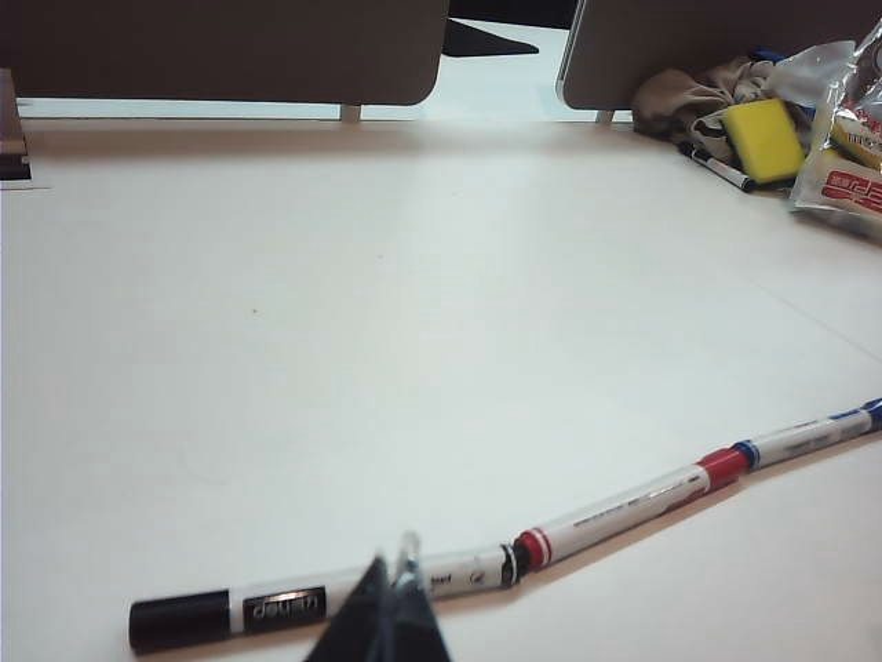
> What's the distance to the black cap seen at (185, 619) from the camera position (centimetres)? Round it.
21 cm
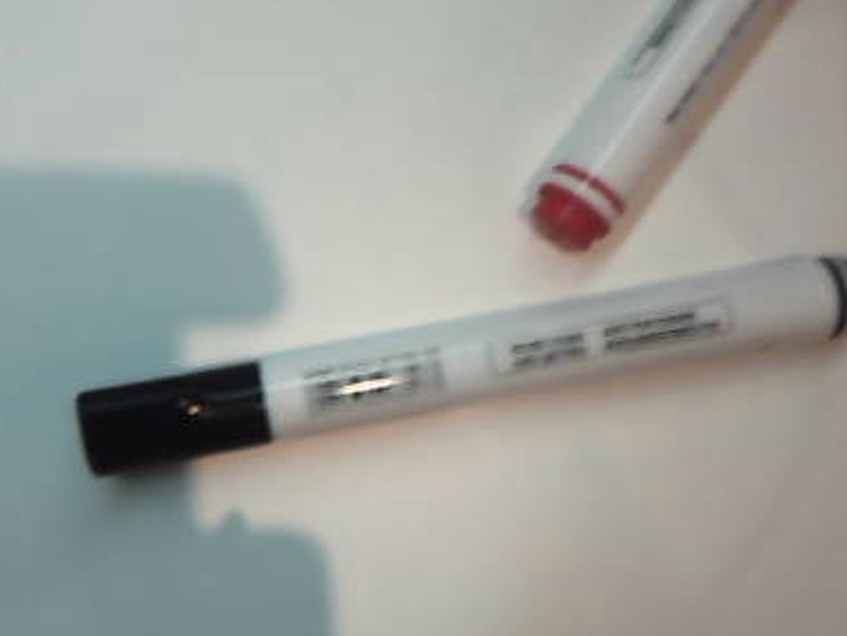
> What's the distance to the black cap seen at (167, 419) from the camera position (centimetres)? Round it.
17 cm
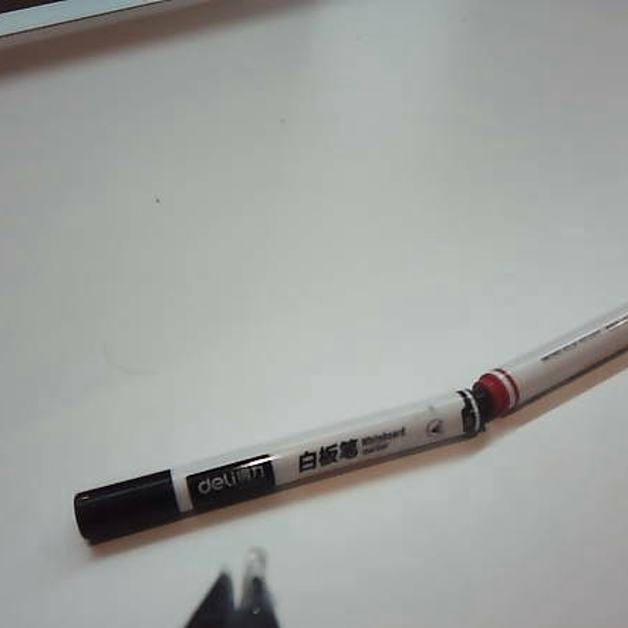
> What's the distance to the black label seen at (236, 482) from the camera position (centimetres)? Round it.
21 cm
